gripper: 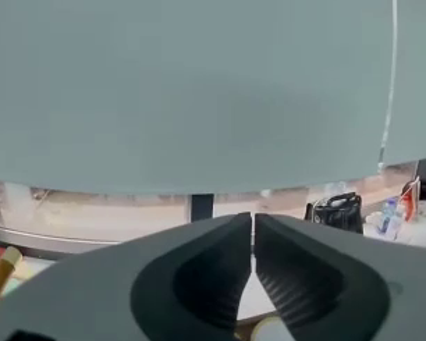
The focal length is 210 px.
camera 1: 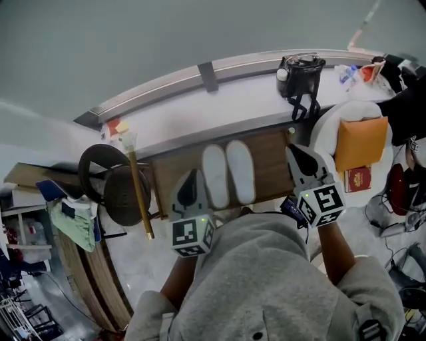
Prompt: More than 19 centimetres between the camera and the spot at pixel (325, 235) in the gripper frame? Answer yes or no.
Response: no

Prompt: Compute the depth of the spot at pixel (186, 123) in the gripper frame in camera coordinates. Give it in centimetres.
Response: 59.9

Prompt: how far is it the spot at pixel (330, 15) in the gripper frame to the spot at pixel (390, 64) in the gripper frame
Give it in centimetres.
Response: 42.3

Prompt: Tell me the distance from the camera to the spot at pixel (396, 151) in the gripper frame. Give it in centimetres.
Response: 86.4

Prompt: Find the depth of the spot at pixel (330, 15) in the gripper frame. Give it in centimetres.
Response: 54.2

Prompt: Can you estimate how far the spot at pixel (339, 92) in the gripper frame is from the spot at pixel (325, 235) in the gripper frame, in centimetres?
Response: 78.5

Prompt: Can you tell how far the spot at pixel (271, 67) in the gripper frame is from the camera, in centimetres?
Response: 58.1

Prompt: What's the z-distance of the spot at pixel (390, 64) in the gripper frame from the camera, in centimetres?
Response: 66.5

